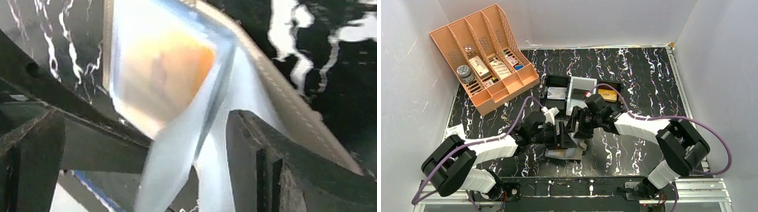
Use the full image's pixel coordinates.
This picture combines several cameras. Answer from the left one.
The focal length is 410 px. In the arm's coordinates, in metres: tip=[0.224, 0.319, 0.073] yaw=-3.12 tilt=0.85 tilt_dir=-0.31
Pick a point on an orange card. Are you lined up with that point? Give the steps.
Orange card: pixel (177, 66)
Where the gripper would land, going straight down: (228, 64)
Gap right in the image ~ -0.026 m
Gap up in the image ~ -0.013 m
Image right, in the arm's axes = (cos(yaw), sin(yaw)) = (cos(-3.12), sin(-3.12)) = (-1.000, -0.022)
Image up, in the arm's axes = (-sin(yaw), cos(yaw)) = (0.022, -1.000)
Move = gap right * image right + gap up * image up = -0.026 * (-1.000, -0.022) + (-0.013) * (0.022, -1.000) = (0.026, 0.014) m
Target = tip + move = (0.224, 0.319) + (0.026, 0.014) = (0.250, 0.333) m
Length of the move = sqrt(0.026**2 + 0.014**2) = 0.030 m
Lined up (within 0.02 m)? 0.030 >= 0.02, so no
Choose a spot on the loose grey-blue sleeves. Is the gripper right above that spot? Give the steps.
Loose grey-blue sleeves: pixel (182, 175)
Where the gripper would land, going straight down: (228, 64)
Gap right in the image ~ -0.001 m
Gap up in the image ~ -0.055 m
Image right, in the arm's axes = (cos(yaw), sin(yaw)) = (cos(-3.12), sin(-3.12)) = (-1.000, -0.022)
Image up, in the arm's axes = (-sin(yaw), cos(yaw)) = (0.022, -1.000)
Move = gap right * image right + gap up * image up = -0.001 * (-1.000, -0.022) + (-0.055) * (0.022, -1.000) = (0.000, 0.055) m
Target = tip + move = (0.224, 0.319) + (0.000, 0.055) = (0.224, 0.374) m
Length of the move = sqrt(0.000**2 + 0.055**2) = 0.055 m
Lined up (within 0.02 m)? 0.055 >= 0.02, so no
